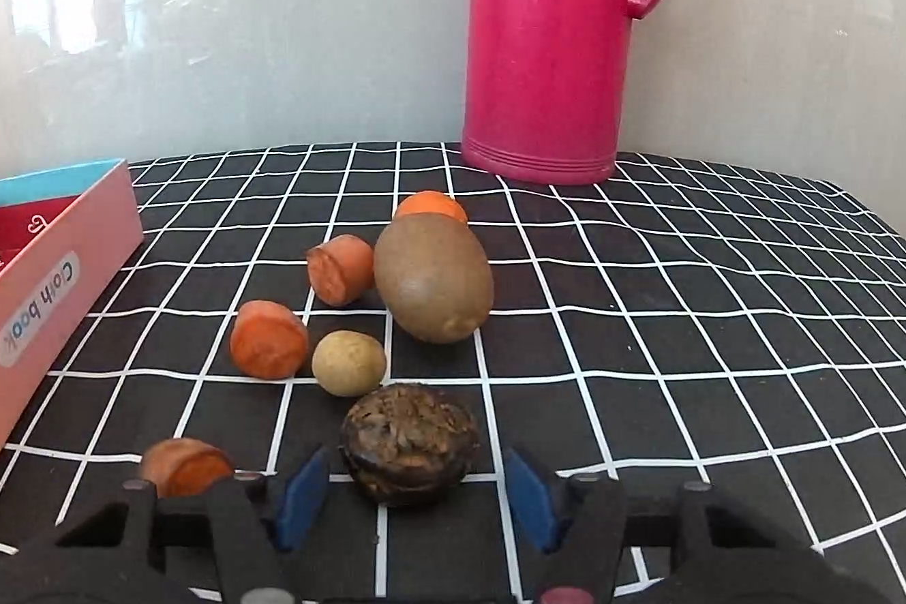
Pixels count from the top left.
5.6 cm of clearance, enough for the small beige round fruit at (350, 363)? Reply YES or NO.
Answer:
YES
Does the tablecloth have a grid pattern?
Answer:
Yes, it has a grid of white lines.
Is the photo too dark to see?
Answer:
No, it's well lit.
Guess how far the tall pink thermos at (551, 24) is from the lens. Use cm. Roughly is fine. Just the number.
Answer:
30
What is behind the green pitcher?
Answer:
The pitcher is pink; a pale wall is behind it.
